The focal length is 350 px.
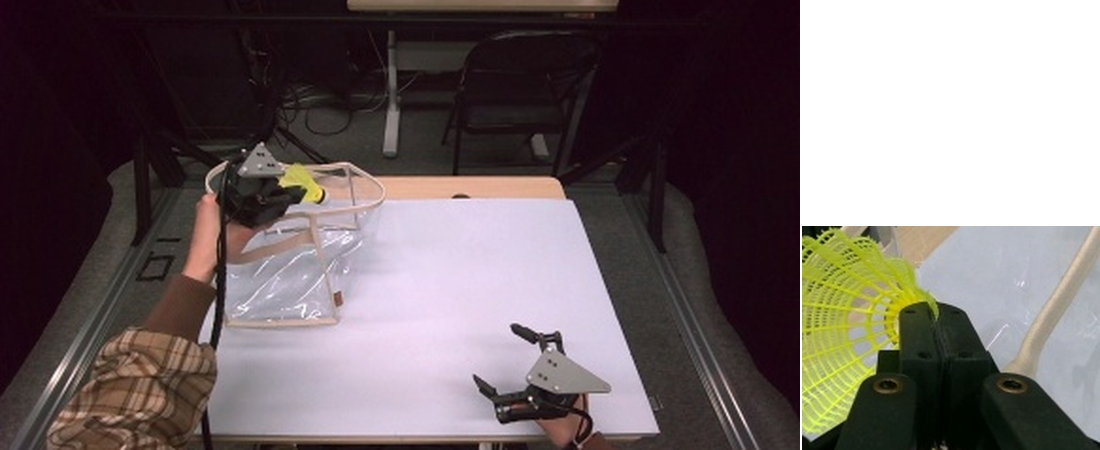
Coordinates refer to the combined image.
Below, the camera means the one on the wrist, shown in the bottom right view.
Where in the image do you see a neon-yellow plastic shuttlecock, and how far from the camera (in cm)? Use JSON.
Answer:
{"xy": [831, 336], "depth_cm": 15.9}

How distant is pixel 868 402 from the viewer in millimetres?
69

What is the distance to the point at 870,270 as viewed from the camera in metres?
0.158

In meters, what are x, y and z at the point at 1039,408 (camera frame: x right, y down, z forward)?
(0.017, 0.014, 0.071)

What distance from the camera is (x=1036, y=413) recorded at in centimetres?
6.9

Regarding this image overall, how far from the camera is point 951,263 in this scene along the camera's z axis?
1.384 ft

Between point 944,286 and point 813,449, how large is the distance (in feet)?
1.146

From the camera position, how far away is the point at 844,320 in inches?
6.33

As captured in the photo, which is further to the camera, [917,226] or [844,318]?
[917,226]

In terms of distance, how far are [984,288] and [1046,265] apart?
72 mm

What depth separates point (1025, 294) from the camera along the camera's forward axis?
38.4cm

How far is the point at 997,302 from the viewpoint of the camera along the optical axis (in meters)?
0.383

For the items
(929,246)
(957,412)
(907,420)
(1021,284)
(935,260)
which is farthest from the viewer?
(929,246)

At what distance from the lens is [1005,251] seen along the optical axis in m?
0.420

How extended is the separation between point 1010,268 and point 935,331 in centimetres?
31.5

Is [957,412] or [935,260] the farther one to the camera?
[935,260]

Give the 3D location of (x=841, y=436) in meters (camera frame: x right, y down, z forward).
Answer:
(-0.019, 0.017, 0.059)

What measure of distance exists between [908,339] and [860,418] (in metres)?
0.037
